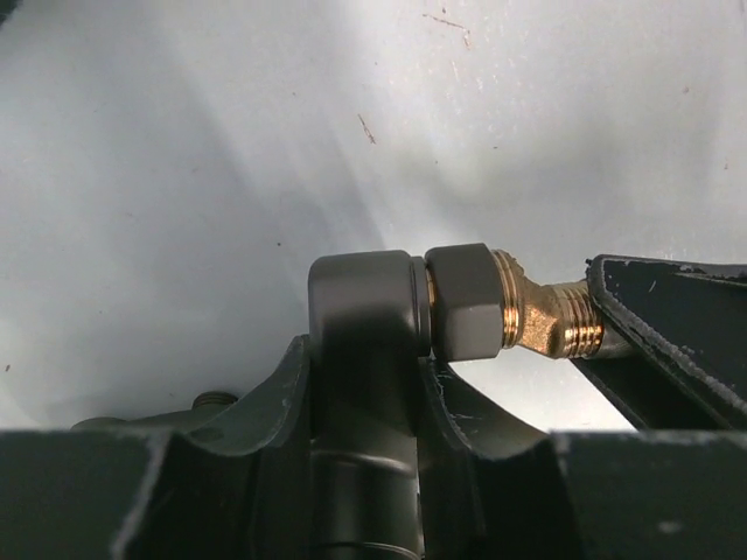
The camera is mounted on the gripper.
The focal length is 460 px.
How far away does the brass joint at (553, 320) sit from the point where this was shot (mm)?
114 mm
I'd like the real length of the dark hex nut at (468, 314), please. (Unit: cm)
2.8 cm
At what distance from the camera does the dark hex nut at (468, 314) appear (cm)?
10.7 cm
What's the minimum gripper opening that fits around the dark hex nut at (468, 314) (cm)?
1.6 cm
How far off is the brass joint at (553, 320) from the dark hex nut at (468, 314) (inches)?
0.9 in
